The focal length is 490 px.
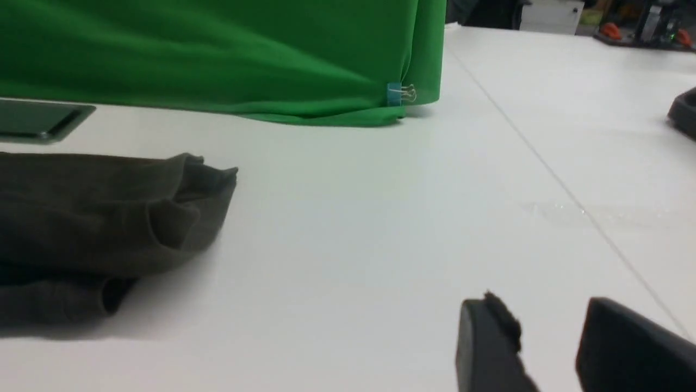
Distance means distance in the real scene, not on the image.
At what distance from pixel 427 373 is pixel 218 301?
0.143 m

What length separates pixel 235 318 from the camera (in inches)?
12.63

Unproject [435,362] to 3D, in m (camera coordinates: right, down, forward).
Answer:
(0.055, 0.099, 0.309)

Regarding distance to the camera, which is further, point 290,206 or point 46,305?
point 290,206

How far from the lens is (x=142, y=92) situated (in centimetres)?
60.8

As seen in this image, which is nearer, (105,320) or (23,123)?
(105,320)

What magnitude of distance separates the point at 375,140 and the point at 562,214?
216 millimetres

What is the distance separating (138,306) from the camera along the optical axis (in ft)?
1.044

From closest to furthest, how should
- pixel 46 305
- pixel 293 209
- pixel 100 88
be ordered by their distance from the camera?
pixel 46 305 → pixel 293 209 → pixel 100 88

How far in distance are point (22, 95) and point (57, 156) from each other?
23.7 cm

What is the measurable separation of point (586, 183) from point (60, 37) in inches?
24.08

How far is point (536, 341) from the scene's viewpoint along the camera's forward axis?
0.334 meters

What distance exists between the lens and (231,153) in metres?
0.507

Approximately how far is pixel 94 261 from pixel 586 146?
1.858 ft

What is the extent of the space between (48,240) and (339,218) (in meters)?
0.217

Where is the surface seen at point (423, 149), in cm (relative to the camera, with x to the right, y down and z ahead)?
(8.8, -6.3, 56.7)

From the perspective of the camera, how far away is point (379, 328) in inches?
12.91

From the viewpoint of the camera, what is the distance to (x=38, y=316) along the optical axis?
0.296 m

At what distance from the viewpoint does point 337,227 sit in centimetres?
41.9

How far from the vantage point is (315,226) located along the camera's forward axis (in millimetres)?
415

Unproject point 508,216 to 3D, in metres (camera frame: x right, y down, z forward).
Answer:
(0.151, 0.012, 0.463)

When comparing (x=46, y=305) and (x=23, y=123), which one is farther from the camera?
(x=23, y=123)

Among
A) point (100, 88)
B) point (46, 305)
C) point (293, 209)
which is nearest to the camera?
point (46, 305)
